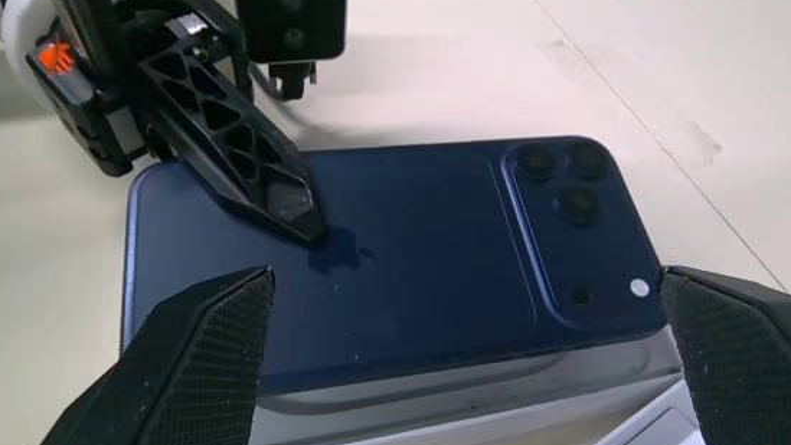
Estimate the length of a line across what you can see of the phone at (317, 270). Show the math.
Actual span ~ 16.5 cm
Opposite edges: (126, 286), (650, 244)
Apparent span = sqrt((650 - 126)**2 + (286 - 244)**2) = 526 px
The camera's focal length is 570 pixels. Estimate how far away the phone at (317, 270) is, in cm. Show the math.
Distance from the camera = focal length * actual span / apparent span = 570 * 16.5 / 526 = 17.9 cm
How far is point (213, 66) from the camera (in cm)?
17.5
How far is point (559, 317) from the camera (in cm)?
17.7
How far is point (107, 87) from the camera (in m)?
0.17
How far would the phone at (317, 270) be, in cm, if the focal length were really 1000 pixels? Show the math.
Distance from the camera = focal length * actual span / apparent span = 1000 * 16.5 / 526 = 31.4 cm
